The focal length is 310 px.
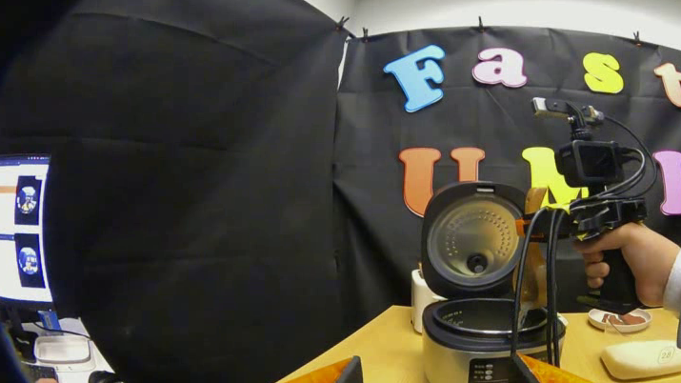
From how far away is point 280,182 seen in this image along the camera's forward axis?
101.2 centimetres

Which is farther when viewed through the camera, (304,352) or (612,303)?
(304,352)

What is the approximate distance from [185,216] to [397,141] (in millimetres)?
807

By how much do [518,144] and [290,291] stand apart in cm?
101.2

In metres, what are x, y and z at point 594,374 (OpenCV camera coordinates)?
(0.422, 0.372, 0.296)

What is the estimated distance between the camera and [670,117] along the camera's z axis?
2.095 ft

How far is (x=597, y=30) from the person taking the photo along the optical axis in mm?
849

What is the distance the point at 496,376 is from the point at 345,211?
36.02 inches

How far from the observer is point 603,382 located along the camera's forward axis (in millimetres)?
262

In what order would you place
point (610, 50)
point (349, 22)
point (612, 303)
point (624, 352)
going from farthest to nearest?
point (349, 22) → point (610, 50) → point (624, 352) → point (612, 303)

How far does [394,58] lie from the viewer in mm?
1224

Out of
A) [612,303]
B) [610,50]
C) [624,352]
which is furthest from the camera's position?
[610,50]

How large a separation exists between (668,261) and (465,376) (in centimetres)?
29.8

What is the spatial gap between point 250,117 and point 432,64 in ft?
2.511

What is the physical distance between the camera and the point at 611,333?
1.442 feet

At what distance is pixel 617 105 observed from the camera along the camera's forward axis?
787mm

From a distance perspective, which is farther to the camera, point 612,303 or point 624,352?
point 624,352

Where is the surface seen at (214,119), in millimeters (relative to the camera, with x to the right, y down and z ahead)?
(-395, -248, 843)

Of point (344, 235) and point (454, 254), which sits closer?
point (454, 254)

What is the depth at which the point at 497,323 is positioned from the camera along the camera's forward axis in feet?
1.473

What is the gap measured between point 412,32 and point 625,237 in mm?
1356

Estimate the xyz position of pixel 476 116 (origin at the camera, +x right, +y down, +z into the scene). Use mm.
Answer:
(497, -342, 1052)

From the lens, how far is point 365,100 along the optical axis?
48.39 inches
